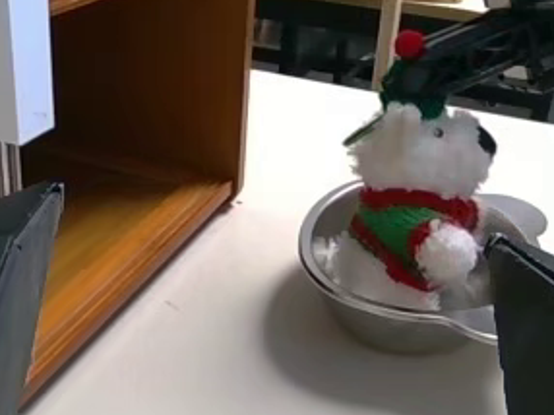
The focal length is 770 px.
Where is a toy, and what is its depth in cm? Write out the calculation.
Position in the image: (423, 158)
Endpoints: (353, 158), (481, 183)
Size in pixels = √((481 - 353)² + (183 - 158)²) = 130 px
True size ≈ 6.1 cm
Depth = focal length · true size / size in pixels = 770 · 6.1 / 130 = 36.1 cm
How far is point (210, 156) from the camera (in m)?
0.49
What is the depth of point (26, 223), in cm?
9.0
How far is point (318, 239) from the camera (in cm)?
40.3
